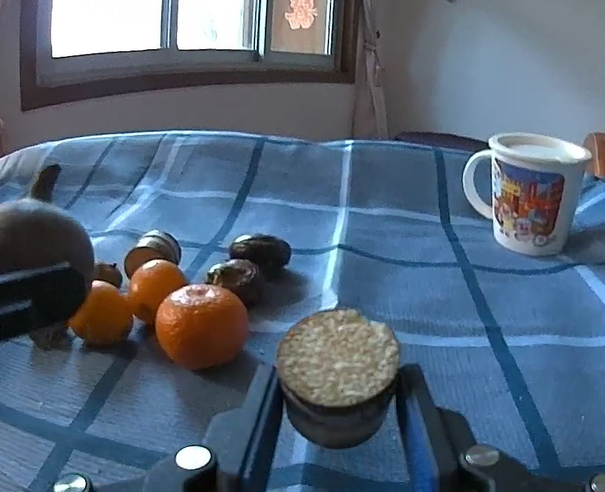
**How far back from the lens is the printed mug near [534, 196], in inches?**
12.6 in

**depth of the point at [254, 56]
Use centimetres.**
188.7 cm

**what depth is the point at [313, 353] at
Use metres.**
0.110 m

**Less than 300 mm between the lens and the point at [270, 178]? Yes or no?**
no

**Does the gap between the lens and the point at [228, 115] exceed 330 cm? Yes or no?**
no

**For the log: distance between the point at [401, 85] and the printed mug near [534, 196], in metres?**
2.494 m

